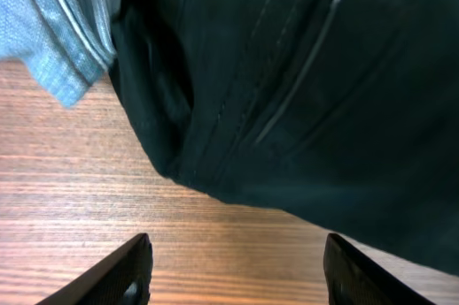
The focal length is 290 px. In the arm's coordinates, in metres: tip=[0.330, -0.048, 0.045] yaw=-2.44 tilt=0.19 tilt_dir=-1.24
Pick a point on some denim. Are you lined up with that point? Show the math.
Denim: pixel (40, 26)
Spot straight below the gripper: (232, 185)
Gap right in the picture ≈ -0.055 m
Gap up in the picture ≈ 0.068 m
Picture right, in the arm's axes = (cos(yaw), sin(yaw)) = (cos(-2.44), sin(-2.44)) = (-0.764, -0.645)
Picture up, in the arm's axes = (-sin(yaw), cos(yaw)) = (0.645, -0.764)
Move = gap right · picture right + gap up · picture up = -0.055 · (-0.764, -0.645) + 0.068 · (0.645, -0.764) = (0.086, -0.016) m
Goal = tip + move = (0.330, -0.048) + (0.086, -0.016) = (0.416, -0.064) m
Distance to move = √(0.086² + (-0.016)²) = 0.087 m
Lined up (within 0.02 m)? 0.087 ≥ 0.02, so no
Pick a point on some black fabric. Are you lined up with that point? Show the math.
Black fabric: pixel (323, 110)
Spot straight below the gripper: (232, 185)
Gap right in the picture ≈ 0.044 m
Gap up in the picture ≈ 0.037 m
Picture right, in the arm's axes = (cos(yaw), sin(yaw)) = (cos(-2.44), sin(-2.44)) = (-0.764, -0.645)
Picture up, in the arm's axes = (-sin(yaw), cos(yaw)) = (0.645, -0.764)
Move = gap right · picture right + gap up · picture up = 0.044 · (-0.764, -0.645) + 0.037 · (0.645, -0.764) = (-0.010, -0.057) m
Goal = tip + move = (0.330, -0.048) + (-0.010, -0.057) = (0.320, -0.105) m
Distance to move = √((-0.010)² + (-0.057)²) = 0.058 m
Lined up (within 0.02 m)? 0.058 ≥ 0.02, so no
